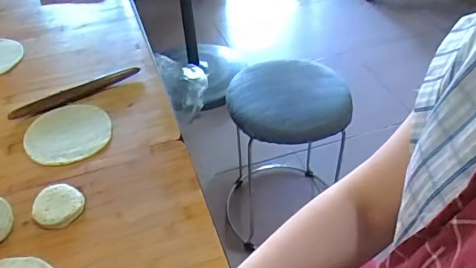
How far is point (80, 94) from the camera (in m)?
0.747
